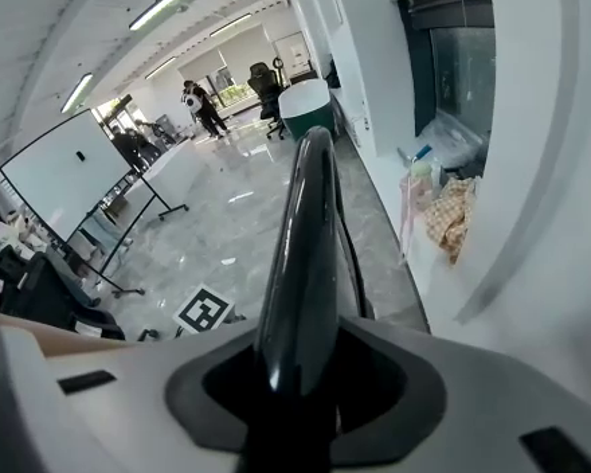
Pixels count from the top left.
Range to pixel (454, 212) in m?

about 0.510 meters

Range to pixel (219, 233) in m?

about 1.926 meters

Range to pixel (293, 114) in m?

about 1.967 meters

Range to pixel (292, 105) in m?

about 2.128 meters

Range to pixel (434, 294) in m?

about 0.668 meters

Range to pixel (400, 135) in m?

about 0.917 meters

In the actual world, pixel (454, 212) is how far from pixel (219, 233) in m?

about 1.869 meters

